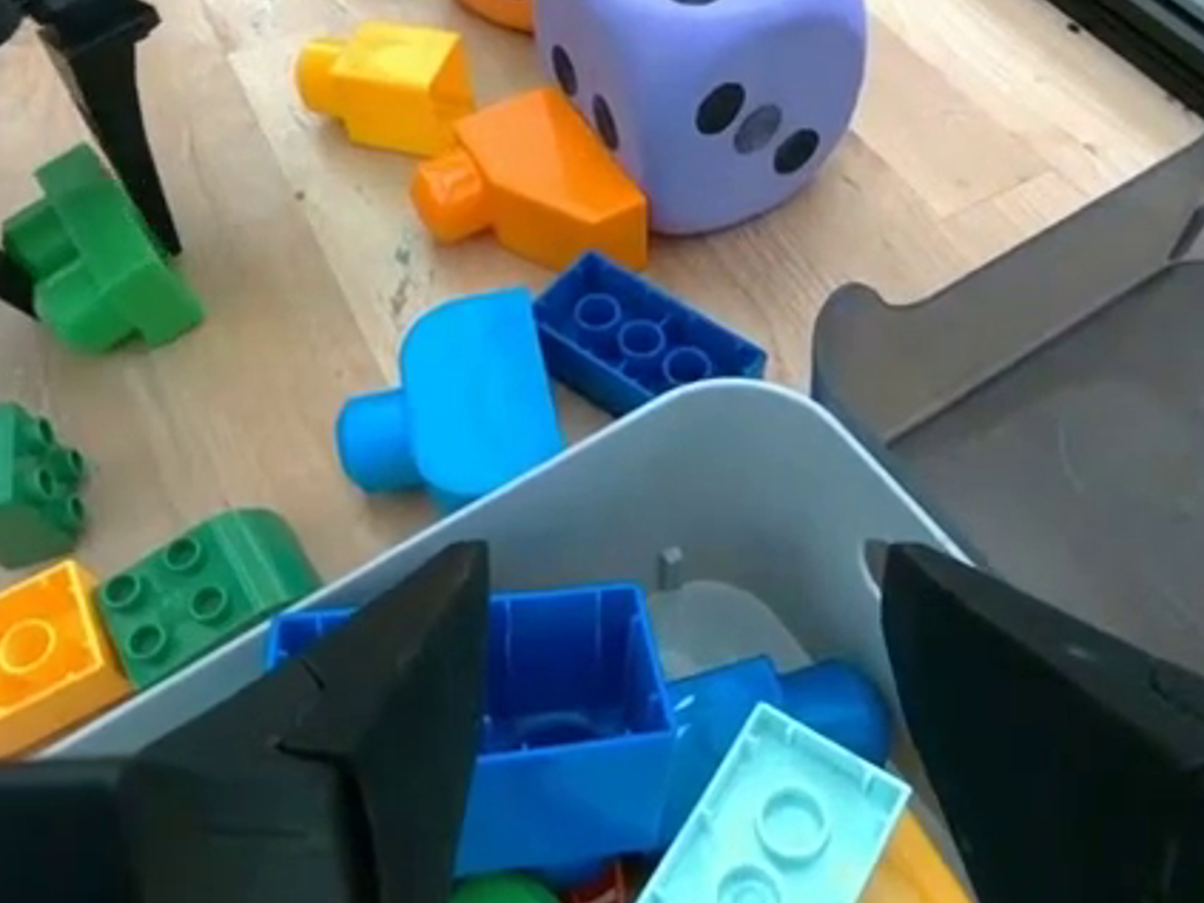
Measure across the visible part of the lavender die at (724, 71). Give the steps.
Actual span ≈ 9.9 cm
Edges: (545, 71), (866, 71)
Span in the image = 866 - 545 = 321 px
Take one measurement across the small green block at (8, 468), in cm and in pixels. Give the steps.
Actual span ≈ 4.4 cm
Edges: (8, 403), (8, 568)
Span in the image = 568 - 403 = 165 px
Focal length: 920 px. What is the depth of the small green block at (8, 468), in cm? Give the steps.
Depth = focal length * actual span / span in the image = 920 * 4.4 / 165 = 24.5 cm
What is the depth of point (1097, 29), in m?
0.35
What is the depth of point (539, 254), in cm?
29.4
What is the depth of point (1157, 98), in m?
0.33
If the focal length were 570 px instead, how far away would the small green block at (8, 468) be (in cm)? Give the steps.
Depth = focal length * actual span / span in the image = 570 * 4.4 / 165 = 15.2 cm
